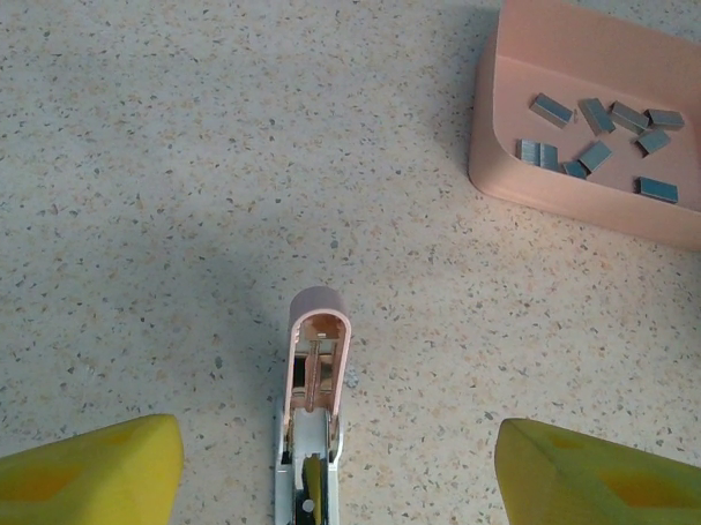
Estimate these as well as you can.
**Question:** Lateral offset, tool tip to the tray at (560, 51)? A rough figure will do.
**Answer:** 15 cm right.

**Question:** How much distance separates the camera from the stapler? A rough figure will do.
**Answer:** Approx. 19 cm.

**Question:** is the stapler more right than the gripper fingers
(yes/no)
**Answer:** No.

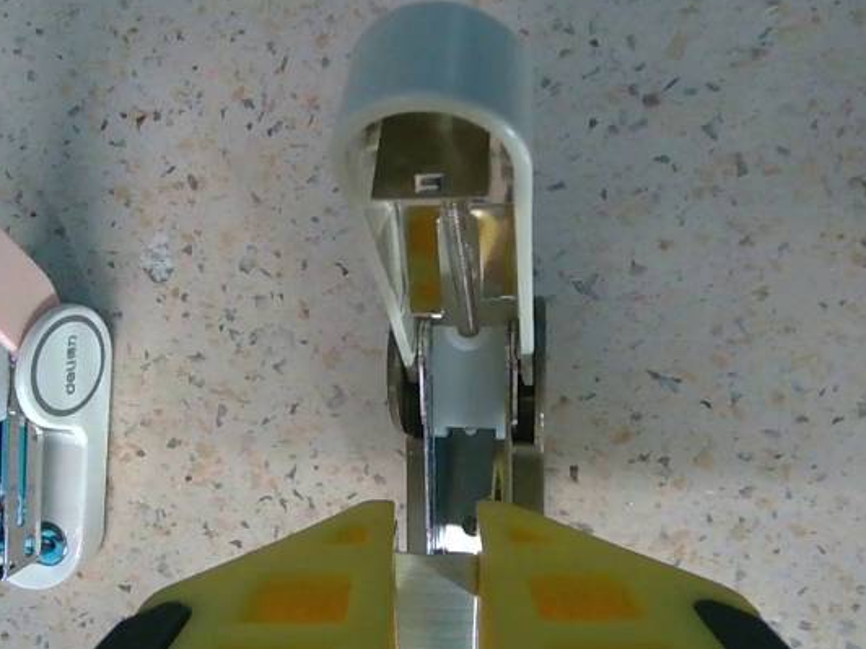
**Question:** Lateral offset, tool tip to the stapler at (8, 360)? A rough figure will do.
**Answer:** 8 cm left.

**Question:** How much distance separates the camera from the stapler at (8, 360)? A rough figure will do.
**Answer:** Approx. 12 cm.

